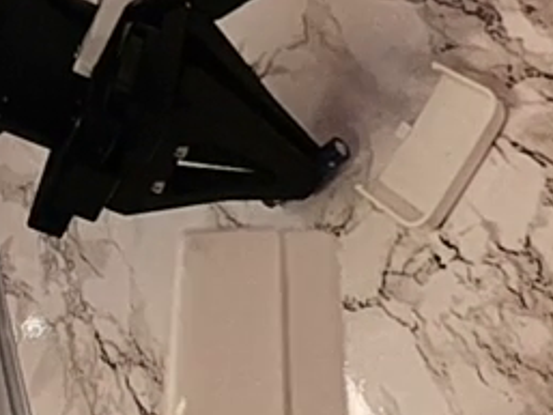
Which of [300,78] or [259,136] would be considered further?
[300,78]

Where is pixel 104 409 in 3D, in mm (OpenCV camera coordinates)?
(-83, 102, 354)

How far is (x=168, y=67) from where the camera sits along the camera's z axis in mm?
239

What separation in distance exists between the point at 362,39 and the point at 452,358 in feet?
0.475

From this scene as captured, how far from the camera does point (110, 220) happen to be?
1.324 ft

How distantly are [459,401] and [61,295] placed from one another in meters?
0.260

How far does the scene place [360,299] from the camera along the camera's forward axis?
27.1 cm

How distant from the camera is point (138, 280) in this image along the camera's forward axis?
36.7 cm

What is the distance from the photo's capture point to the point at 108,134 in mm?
234

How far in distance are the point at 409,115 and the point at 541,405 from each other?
123mm

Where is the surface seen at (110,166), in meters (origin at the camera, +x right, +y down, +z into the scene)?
(-0.056, -0.013, 0.248)

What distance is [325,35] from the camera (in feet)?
1.085

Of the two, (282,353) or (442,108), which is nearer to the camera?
(282,353)

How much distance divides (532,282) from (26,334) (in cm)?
31.1

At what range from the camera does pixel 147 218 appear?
0.380m

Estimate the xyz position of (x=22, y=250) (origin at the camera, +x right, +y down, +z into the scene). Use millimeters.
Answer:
(-166, 31, 469)

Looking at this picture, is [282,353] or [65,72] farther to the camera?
[65,72]

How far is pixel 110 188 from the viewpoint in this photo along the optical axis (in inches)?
9.97

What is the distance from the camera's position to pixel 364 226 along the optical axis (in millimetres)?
280

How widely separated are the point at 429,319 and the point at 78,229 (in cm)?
24.6

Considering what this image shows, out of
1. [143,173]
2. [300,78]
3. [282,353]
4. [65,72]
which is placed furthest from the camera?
[300,78]

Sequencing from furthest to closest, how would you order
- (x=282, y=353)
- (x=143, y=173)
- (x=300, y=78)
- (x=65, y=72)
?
1. (x=300, y=78)
2. (x=143, y=173)
3. (x=65, y=72)
4. (x=282, y=353)

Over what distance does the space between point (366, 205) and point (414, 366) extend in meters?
0.068
